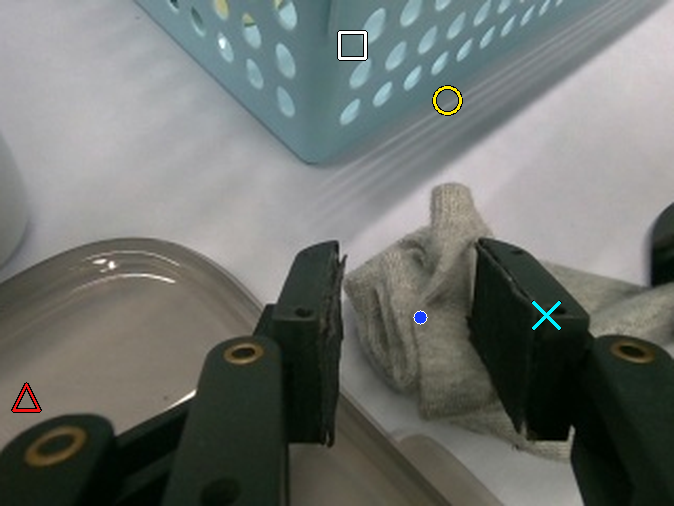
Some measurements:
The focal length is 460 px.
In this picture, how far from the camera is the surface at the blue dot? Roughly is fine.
approx. 10 centimetres
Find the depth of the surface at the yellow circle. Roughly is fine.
approx. 19 centimetres
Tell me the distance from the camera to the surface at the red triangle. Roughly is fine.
approx. 11 centimetres
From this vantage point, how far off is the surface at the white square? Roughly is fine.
approx. 12 centimetres
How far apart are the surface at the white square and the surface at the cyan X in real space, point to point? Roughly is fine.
approx. 8 centimetres
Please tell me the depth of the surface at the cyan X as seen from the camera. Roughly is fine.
approx. 7 centimetres
